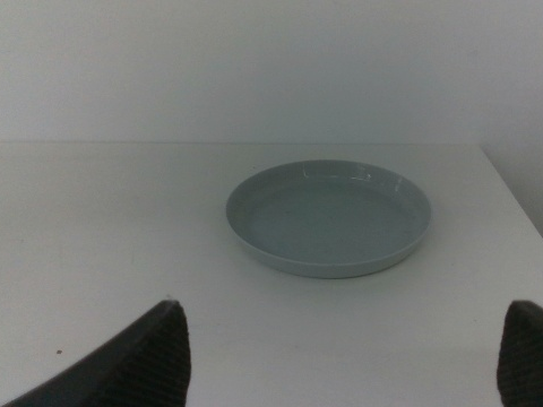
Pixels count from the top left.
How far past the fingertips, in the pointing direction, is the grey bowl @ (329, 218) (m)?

0.346 m

